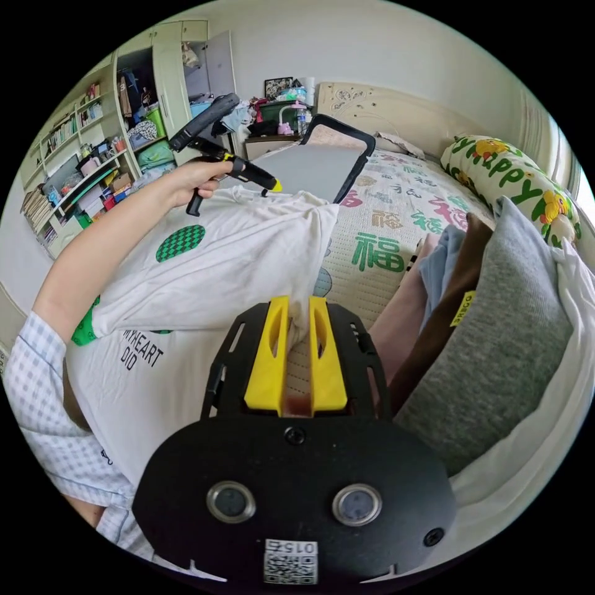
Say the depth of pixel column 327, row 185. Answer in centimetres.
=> 47.3 centimetres
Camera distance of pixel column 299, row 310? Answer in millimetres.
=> 220 millimetres
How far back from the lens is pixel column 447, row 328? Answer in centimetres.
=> 9.7 centimetres
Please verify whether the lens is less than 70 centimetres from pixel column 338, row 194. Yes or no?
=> yes
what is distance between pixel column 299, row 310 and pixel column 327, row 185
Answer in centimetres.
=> 45.6 centimetres
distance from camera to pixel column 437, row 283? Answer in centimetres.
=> 15.2 centimetres
